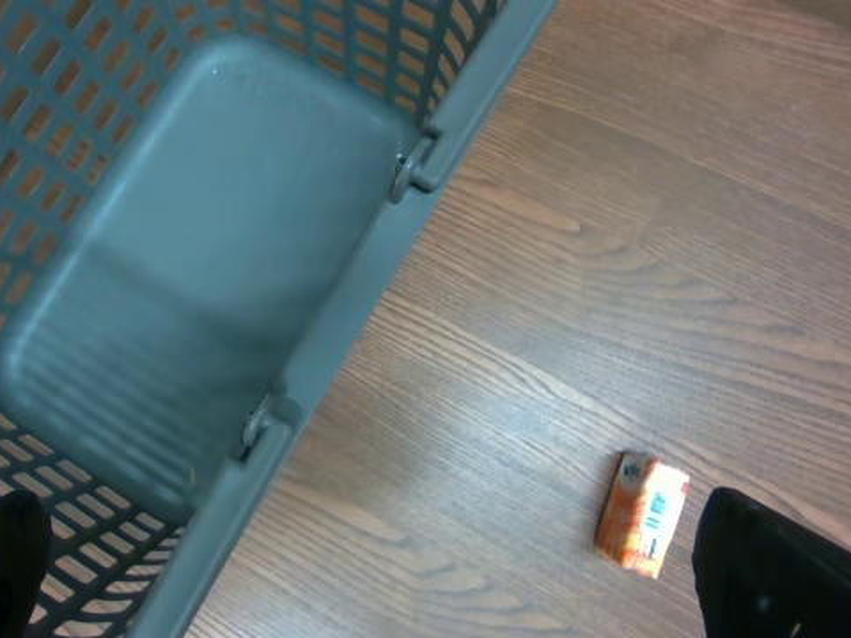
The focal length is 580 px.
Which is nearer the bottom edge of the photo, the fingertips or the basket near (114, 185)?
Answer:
the fingertips
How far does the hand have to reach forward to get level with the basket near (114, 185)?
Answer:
400 millimetres
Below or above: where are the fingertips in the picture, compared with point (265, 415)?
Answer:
below
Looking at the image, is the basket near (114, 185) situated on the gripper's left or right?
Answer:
left
